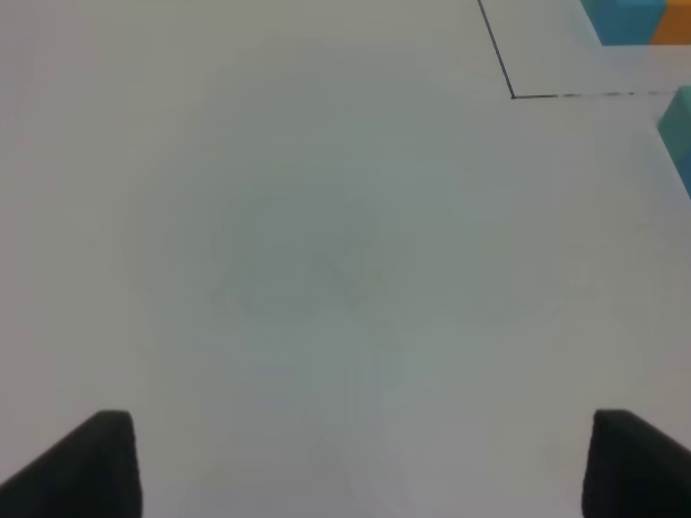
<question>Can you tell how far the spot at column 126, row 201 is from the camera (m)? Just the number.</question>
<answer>0.441</answer>
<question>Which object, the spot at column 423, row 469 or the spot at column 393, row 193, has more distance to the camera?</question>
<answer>spot at column 393, row 193</answer>
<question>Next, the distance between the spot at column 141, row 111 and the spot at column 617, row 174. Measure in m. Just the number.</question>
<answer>0.333</answer>
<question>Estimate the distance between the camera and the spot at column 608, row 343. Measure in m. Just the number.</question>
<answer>0.389</answer>
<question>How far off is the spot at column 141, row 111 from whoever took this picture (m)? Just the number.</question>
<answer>0.490</answer>
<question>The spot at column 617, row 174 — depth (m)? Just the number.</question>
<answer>0.465</answer>
